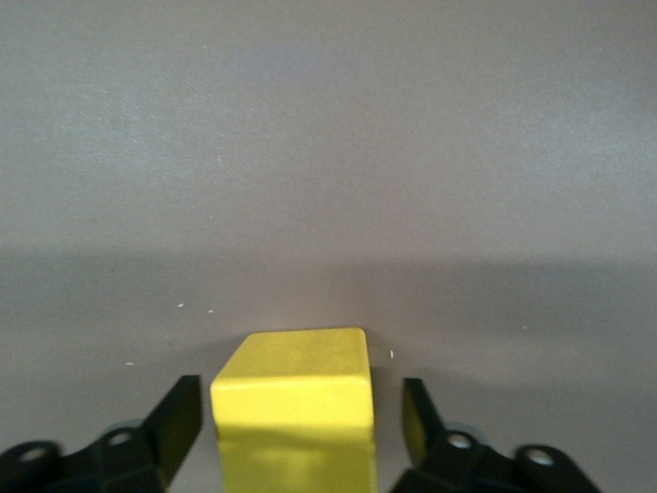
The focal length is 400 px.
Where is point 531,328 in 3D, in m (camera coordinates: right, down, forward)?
(0.083, 0.033, 0.163)

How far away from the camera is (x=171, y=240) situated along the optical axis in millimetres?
165

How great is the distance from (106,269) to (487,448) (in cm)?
15.8

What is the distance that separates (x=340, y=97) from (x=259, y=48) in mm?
37

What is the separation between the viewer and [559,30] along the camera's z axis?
0.15 metres

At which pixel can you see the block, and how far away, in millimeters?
(293, 412), 117 millimeters

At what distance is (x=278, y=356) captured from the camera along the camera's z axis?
0.14 metres

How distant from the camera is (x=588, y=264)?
160mm

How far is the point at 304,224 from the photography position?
6.38 inches

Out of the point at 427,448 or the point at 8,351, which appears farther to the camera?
the point at 8,351

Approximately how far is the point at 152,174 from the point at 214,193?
0.088 feet

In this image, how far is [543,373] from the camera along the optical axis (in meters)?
0.17

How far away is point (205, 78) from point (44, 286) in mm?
112

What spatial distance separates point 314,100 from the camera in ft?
0.51

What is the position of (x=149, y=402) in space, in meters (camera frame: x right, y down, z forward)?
(-0.080, 0.068, 0.174)

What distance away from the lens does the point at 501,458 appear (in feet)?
0.35
